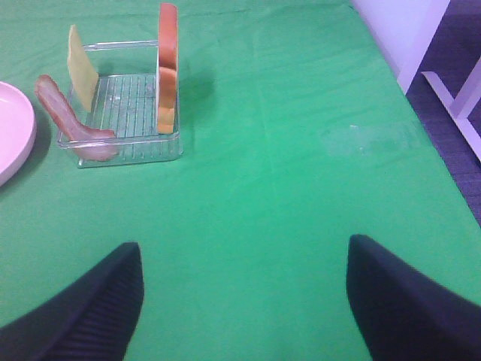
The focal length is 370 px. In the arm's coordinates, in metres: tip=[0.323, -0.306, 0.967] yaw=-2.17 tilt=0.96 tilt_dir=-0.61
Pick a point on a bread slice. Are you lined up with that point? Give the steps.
Bread slice: pixel (167, 68)
Going straight down, the gripper lands: below the picture
Error right in the picture: about -0.069 m
Error up in the picture: about 0.274 m
Picture right, in the arm's axes = (cos(yaw), sin(yaw)) = (cos(-2.17), sin(-2.17)) = (-0.564, -0.826)
Picture up, in the arm's axes = (-sin(yaw), cos(yaw)) = (0.826, -0.564)
Move = error right * picture right + error up * picture up = -0.069 * (-0.564, -0.826) + 0.274 * (0.826, -0.564) = (0.265, -0.098) m
Target = tip + move = (0.323, -0.306) + (0.265, -0.098) = (0.588, -0.404) m
Distance to move = sqrt(0.265^2 + (-0.098)^2) = 0.283 m
Lined up (within 0.02 m)? 0.283 >= 0.02, so no
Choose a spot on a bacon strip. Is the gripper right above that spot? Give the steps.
Bacon strip: pixel (64, 116)
Going straight down, the gripper lands: below the picture
Error right in the picture: about -0.185 m
Error up in the picture: about 0.241 m
Picture right, in the arm's axes = (cos(yaw), sin(yaw)) = (cos(-2.17), sin(-2.17)) = (-0.564, -0.826)
Picture up, in the arm's axes = (-sin(yaw), cos(yaw)) = (0.826, -0.564)
Move = error right * picture right + error up * picture up = -0.185 * (-0.564, -0.826) + 0.241 * (0.826, -0.564) = (0.303, 0.017) m
Target = tip + move = (0.323, -0.306) + (0.303, 0.017) = (0.626, -0.289) m
Distance to move = sqrt(0.303^2 + 0.017^2) = 0.303 m
Lined up (within 0.02 m)? 0.303 >= 0.02, so no
